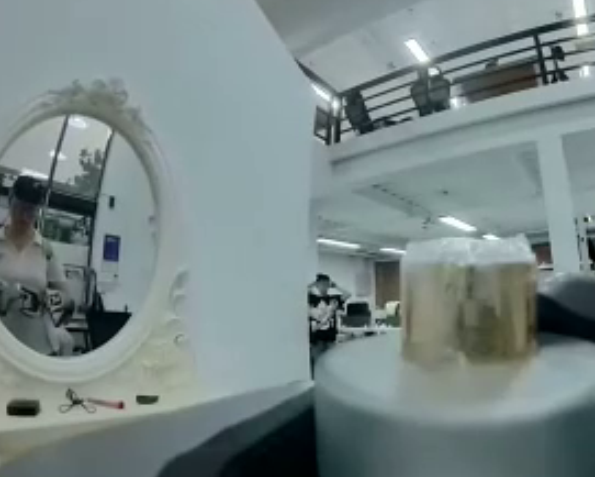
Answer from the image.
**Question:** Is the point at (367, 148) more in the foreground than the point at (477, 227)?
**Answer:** yes

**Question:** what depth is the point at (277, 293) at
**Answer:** about 1.26m

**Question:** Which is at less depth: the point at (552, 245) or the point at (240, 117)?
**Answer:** the point at (240, 117)

